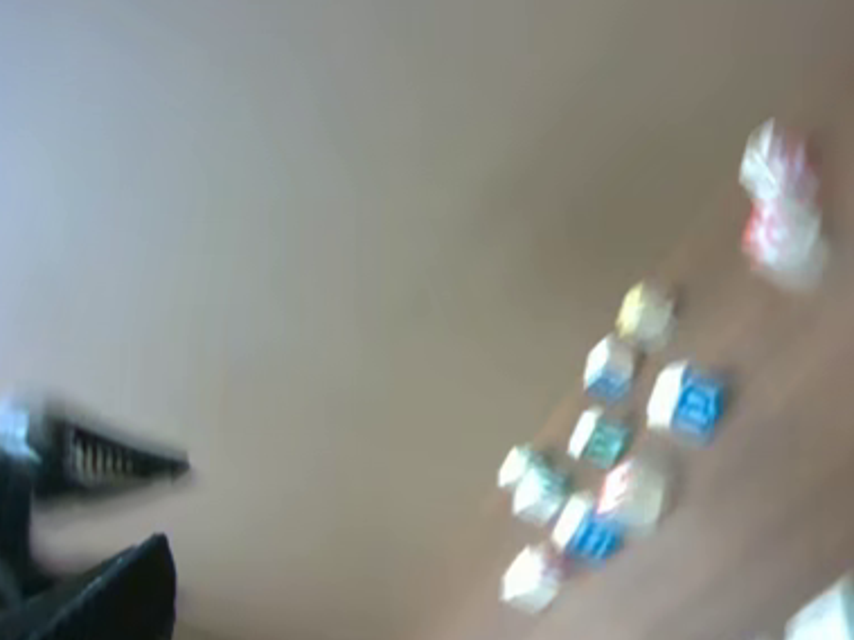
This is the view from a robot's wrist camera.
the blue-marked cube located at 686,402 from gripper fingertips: 36.8 centimeters
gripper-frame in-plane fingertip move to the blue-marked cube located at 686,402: right: 9.5 centimeters; down: 16.5 centimeters
